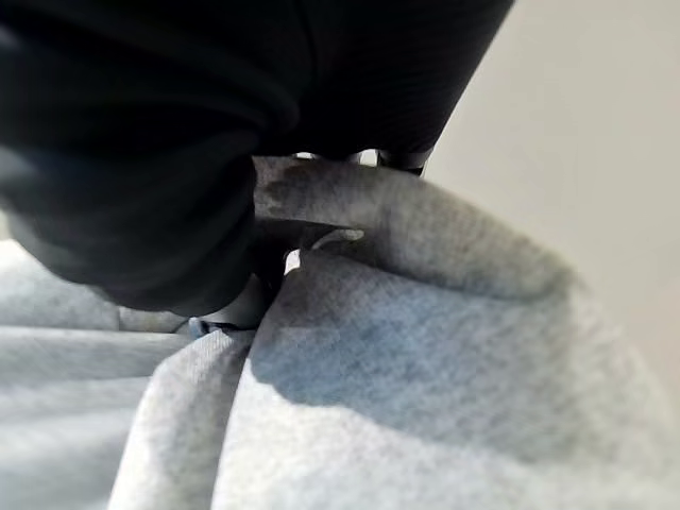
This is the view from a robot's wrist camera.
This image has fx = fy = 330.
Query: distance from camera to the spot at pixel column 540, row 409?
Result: 7.9cm
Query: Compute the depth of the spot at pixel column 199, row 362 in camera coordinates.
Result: 9.8cm
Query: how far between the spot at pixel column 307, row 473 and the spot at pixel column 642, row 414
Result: 7.8cm
